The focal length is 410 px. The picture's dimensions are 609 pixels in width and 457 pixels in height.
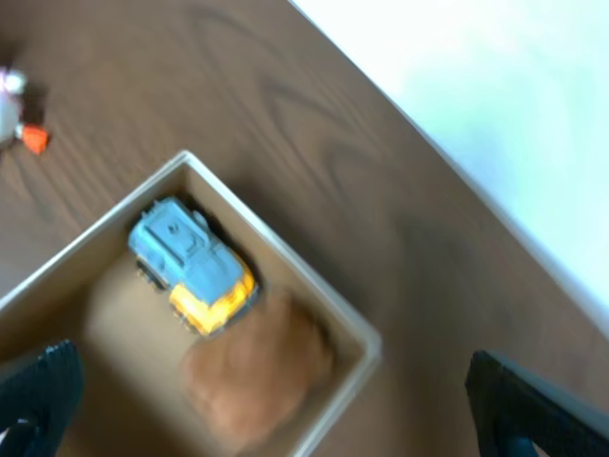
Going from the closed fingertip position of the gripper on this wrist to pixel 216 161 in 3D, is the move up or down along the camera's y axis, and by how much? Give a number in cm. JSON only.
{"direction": "up", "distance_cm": 9.8}

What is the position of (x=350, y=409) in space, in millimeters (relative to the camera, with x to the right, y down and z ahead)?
(40, 158, 365)

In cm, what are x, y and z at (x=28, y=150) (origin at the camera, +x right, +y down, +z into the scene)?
(-23.8, -6.7, 33.3)

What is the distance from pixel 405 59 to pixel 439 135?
0.09 metres

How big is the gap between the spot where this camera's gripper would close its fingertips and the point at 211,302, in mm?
199

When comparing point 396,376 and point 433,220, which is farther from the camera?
point 433,220

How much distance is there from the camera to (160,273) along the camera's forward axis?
285mm

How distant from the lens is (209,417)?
252 millimetres

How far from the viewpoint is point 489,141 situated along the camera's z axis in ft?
1.39

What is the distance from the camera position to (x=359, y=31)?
429 millimetres

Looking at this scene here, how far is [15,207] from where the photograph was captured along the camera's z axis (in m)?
0.32

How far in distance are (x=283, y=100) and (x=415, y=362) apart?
288mm

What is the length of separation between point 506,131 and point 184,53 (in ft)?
1.06

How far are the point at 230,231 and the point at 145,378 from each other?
13.5 cm

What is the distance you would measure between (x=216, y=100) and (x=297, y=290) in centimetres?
20.7

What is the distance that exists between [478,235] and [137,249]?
1.149 ft

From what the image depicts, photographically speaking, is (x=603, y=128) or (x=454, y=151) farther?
(x=454, y=151)

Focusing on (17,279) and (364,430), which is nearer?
(17,279)

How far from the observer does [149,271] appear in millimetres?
315

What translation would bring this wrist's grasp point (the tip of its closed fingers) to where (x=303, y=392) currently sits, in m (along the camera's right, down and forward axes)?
(0.007, 0.077, 0.187)

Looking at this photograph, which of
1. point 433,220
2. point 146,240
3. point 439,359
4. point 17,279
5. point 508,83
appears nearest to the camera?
point 146,240

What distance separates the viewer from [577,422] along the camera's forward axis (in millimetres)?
67

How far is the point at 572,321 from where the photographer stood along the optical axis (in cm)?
46.5

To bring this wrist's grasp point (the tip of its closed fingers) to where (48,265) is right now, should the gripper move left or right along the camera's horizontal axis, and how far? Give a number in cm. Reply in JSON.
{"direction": "left", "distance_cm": 14.2}

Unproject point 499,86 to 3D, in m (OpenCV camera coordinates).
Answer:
(0.172, -0.125, 0.377)

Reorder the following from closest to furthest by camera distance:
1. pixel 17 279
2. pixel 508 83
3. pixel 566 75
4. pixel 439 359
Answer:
pixel 17 279 → pixel 566 75 → pixel 508 83 → pixel 439 359

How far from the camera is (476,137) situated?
43.0 centimetres
